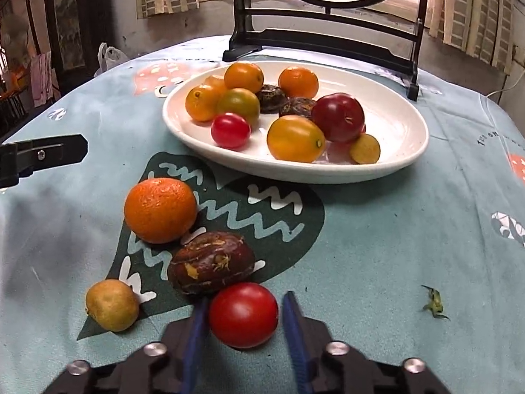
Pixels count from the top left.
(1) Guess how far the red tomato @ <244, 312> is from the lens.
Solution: I'd estimate 0.105 metres.
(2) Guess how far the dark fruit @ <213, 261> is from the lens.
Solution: I'd estimate 0.110 metres.
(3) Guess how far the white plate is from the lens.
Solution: I'd estimate 0.223 metres.
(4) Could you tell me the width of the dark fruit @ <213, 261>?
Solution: Maybe 0.026 metres.
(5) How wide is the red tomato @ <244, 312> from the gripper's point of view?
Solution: 0.030 metres
